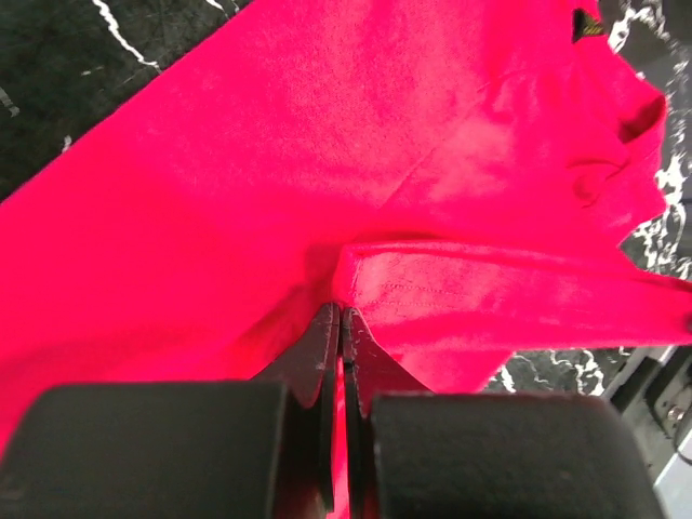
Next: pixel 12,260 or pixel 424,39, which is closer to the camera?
pixel 12,260
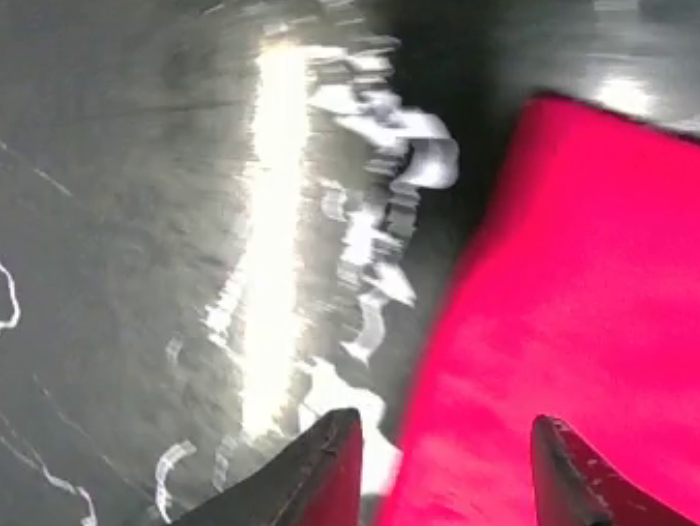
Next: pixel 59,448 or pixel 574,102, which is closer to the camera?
pixel 574,102
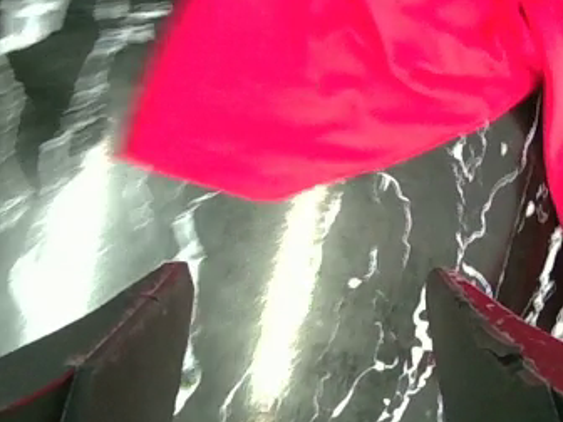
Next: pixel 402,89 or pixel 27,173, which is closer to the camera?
pixel 27,173
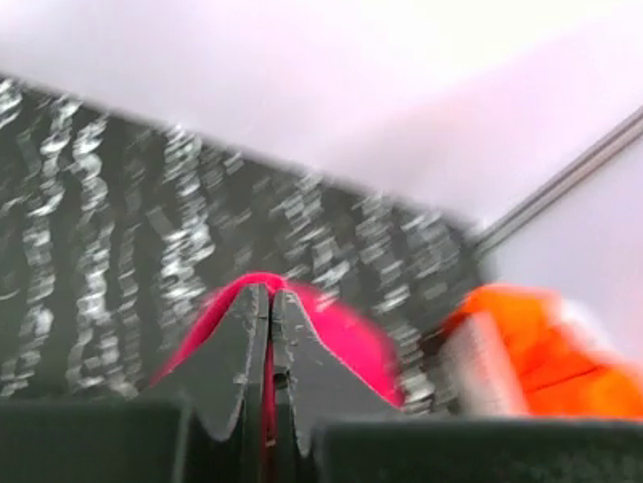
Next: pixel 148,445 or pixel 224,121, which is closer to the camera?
pixel 148,445
